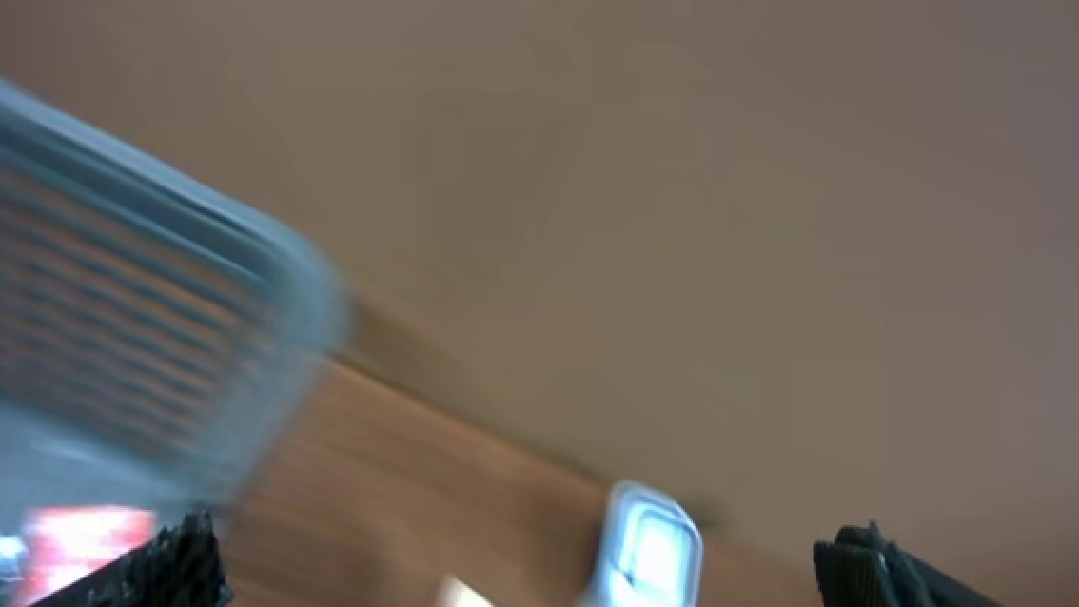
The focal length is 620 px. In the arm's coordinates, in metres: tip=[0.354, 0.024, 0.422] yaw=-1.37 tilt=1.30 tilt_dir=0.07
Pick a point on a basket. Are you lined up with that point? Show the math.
Basket: at (126, 311)
Spot straight below the gripper: below the picture
Gap right in the picture: about -0.153 m
Gap up in the picture: about 0.247 m
Picture right, in the arm's axes = (cos(yaw), sin(yaw)) = (cos(-1.37), sin(-1.37)) = (0.199, -0.980)
Picture up, in the arm's axes = (-sin(yaw), cos(yaw)) = (0.980, 0.199)
Move = gap right * picture right + gap up * picture up = -0.153 * (0.199, -0.980) + 0.247 * (0.980, 0.199) = (0.212, 0.199) m
Goal = tip + move = (0.354, 0.024) + (0.212, 0.199) = (0.566, 0.223) m
Distance to move = sqrt(0.212^2 + 0.199^2) = 0.291 m
Lined up (within 0.02 m)? 0.291 >= 0.02, so no
